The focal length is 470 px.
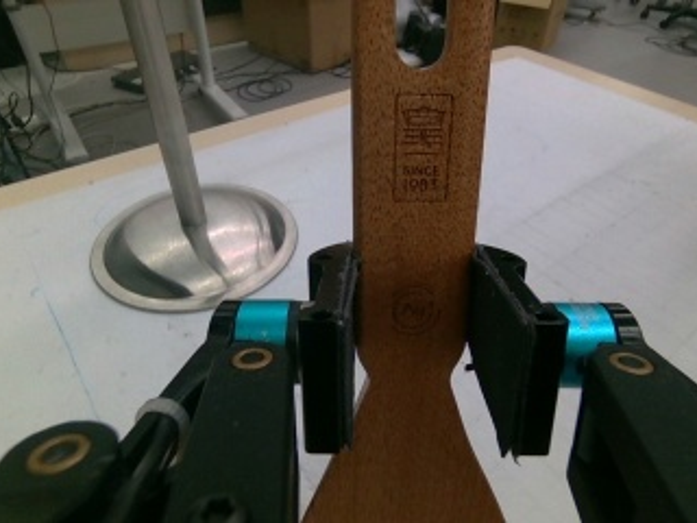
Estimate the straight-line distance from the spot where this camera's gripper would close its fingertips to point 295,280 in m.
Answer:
0.23

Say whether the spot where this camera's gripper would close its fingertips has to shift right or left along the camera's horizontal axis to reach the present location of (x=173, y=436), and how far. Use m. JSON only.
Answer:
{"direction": "left", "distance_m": 0.036}

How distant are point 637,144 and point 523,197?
0.19m

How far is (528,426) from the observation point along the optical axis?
7.0cm

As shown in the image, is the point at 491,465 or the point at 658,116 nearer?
the point at 491,465

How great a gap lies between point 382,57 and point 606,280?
318 mm

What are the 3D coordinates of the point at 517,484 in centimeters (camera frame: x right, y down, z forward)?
(8.3, 11.0, 22.8)

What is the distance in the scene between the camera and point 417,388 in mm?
98

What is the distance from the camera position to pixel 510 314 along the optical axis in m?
0.07

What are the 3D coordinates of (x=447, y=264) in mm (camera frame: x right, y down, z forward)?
(19, 1, 89)

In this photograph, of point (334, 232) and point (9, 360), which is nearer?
point (9, 360)

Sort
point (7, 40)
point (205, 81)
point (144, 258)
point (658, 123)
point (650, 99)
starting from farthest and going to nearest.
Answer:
point (7, 40) > point (205, 81) > point (650, 99) > point (658, 123) > point (144, 258)

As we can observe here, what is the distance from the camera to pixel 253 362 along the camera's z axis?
0.07 metres

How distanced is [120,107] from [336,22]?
41.21 inches

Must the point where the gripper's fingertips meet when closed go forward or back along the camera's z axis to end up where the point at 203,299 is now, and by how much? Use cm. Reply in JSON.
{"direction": "forward", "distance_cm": 20.0}

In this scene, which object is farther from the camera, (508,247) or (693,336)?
(508,247)

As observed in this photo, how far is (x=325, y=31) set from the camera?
7.317 feet

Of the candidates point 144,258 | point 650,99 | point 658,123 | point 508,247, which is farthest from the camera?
point 650,99

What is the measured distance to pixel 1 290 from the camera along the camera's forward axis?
0.32 m

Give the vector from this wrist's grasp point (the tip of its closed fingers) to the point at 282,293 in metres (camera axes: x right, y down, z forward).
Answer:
(-0.059, 0.014, 0.210)

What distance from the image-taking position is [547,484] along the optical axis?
22.8 cm

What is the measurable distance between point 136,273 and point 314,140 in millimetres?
232

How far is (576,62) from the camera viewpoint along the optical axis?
2.57 metres

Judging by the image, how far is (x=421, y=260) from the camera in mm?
88

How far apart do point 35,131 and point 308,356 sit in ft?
6.98

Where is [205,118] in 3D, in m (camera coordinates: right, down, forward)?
(-0.566, -0.568, 1.899)
